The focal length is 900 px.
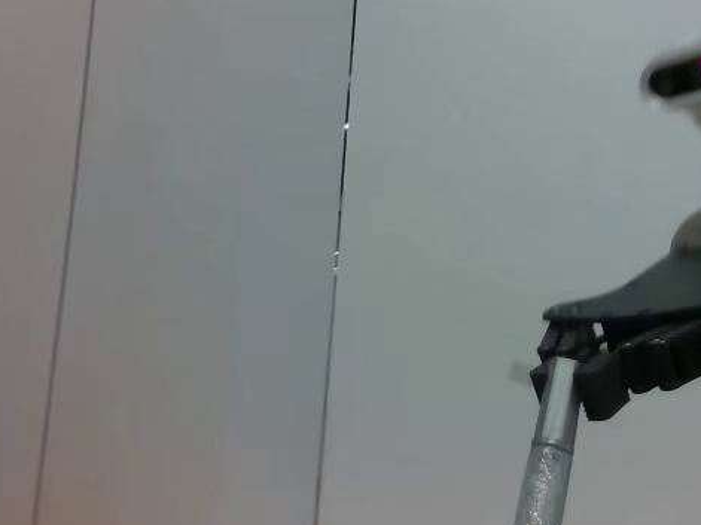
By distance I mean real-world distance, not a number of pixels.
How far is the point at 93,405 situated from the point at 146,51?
245 millimetres

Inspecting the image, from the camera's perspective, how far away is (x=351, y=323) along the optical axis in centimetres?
92.0

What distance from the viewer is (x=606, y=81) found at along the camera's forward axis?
876 millimetres

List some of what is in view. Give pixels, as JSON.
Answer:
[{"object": "grey stick", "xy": [543, 504]}]

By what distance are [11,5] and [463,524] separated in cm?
61.2

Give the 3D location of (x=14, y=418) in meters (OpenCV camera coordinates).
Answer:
(-0.195, 0.091, 0.527)

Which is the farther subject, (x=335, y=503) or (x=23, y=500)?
(x=335, y=503)

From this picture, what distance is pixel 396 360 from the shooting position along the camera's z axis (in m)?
0.904

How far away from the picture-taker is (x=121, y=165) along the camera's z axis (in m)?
0.606

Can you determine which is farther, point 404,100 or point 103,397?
point 404,100

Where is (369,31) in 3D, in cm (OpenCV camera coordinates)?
(2.0, -24.2, 94.5)

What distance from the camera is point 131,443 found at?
63.1cm

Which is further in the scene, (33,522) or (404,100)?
(404,100)

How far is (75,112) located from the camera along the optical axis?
0.562 meters

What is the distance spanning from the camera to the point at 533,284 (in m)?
0.875

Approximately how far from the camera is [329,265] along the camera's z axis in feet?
3.014

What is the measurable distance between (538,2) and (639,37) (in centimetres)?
10.3

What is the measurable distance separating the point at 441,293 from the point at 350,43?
11.03 inches
